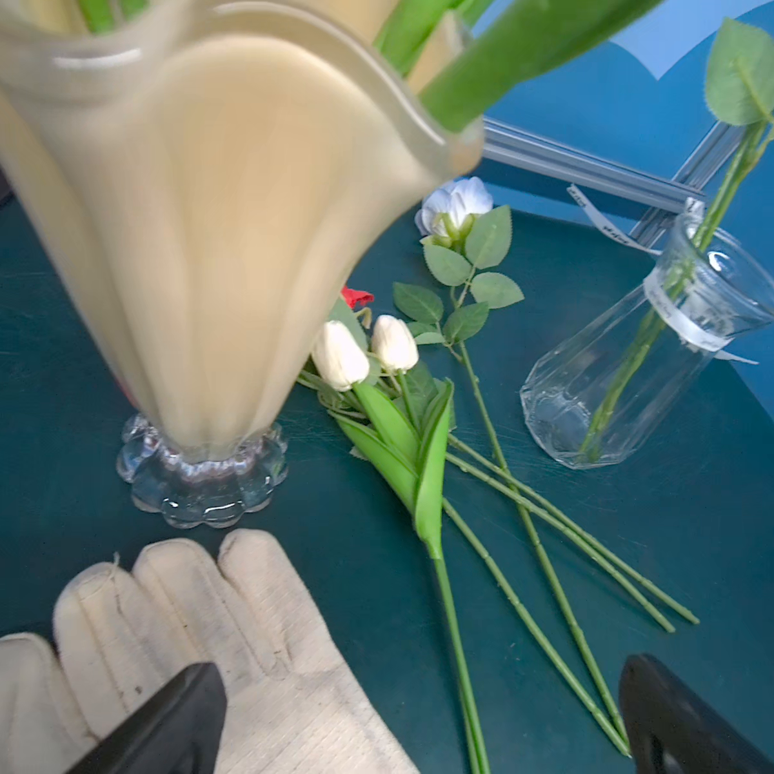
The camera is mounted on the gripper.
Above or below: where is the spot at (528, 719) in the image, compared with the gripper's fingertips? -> Below.
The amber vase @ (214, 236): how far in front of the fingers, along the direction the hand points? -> 4.4 centimetres.
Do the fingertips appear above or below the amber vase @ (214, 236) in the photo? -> Below.
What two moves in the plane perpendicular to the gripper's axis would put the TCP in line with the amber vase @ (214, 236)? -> 4.9 centimetres left / 7.7 centimetres up.
